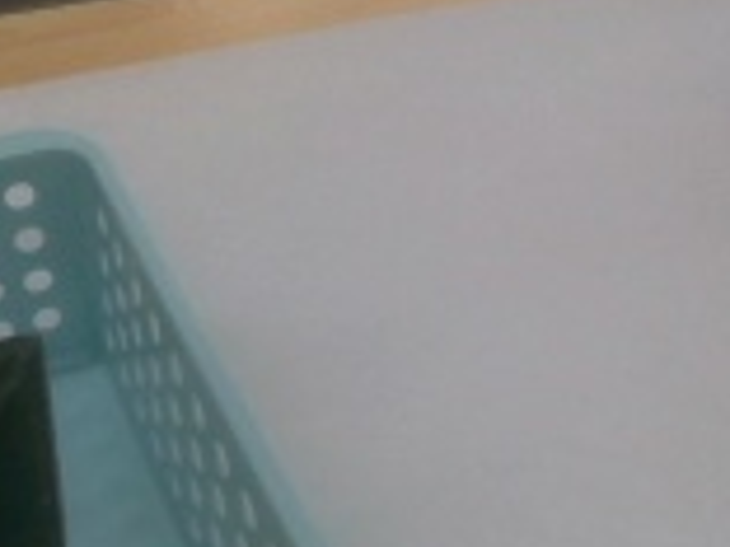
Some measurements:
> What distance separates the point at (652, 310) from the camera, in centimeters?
I'd estimate 37.5cm.
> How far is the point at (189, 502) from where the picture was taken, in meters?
Close to 0.268m.
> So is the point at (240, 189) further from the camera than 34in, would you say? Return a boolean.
false
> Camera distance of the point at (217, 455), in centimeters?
About 23.4cm from the camera.
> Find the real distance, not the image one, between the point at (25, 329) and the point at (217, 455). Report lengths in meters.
Roughly 0.111m in a straight line.
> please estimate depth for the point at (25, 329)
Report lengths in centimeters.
About 31.6cm from the camera.
